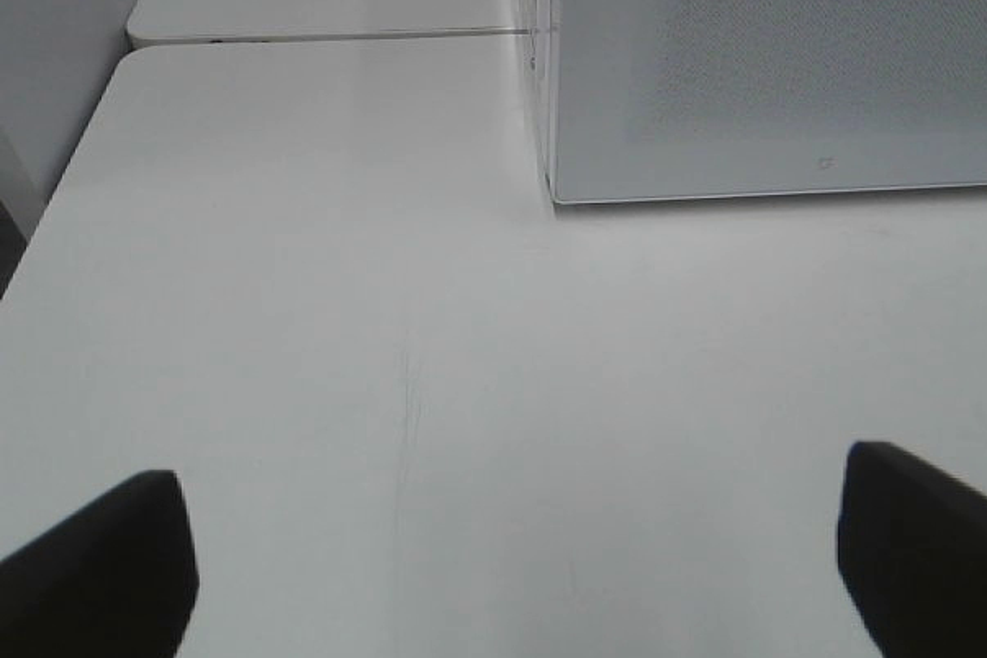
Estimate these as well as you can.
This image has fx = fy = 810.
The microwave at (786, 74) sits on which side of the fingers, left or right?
right

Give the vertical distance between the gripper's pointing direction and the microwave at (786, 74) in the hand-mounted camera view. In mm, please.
34 mm up

